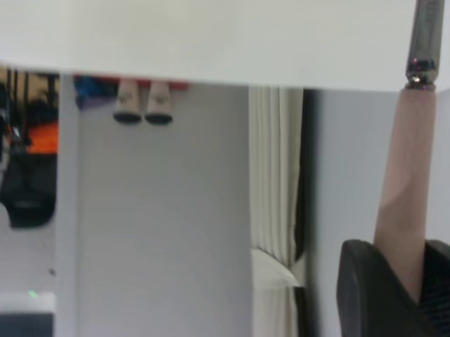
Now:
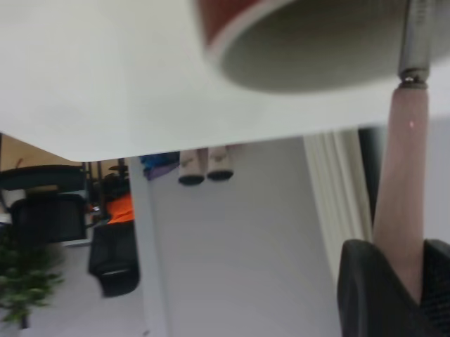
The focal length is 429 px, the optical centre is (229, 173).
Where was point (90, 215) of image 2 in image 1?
[8, 139]
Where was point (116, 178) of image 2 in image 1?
[44, 105]
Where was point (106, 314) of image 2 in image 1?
[12, 244]
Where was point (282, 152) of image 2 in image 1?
[225, 107]
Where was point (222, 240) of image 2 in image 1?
[150, 185]
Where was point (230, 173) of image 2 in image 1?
[170, 117]
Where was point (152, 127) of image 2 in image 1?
[99, 39]
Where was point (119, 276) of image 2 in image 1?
[33, 207]
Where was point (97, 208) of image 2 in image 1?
[17, 132]
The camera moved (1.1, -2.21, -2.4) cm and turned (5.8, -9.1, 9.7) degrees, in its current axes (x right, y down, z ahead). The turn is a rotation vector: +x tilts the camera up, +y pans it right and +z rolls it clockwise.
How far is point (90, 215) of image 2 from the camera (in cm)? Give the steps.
In image 1: (8, 139)
Lens distortion: small
Corrected for the turn = (8, 139) rotated by (-5.8, 9.1, -9.7) degrees = (89, 213)
Disparity in y = 213 − 215 = -2 px, too small to triangulate
Depth ≈ 285.2 cm
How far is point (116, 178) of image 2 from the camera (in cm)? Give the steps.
In image 1: (44, 105)
Lens distortion: small
Corrected for the turn = (44, 105) rotated by (-5.8, 9.1, -9.7) degrees = (116, 176)
Disparity in y = 176 − 178 = -2 px, too small to triangulate
Depth ≈ 283.6 cm
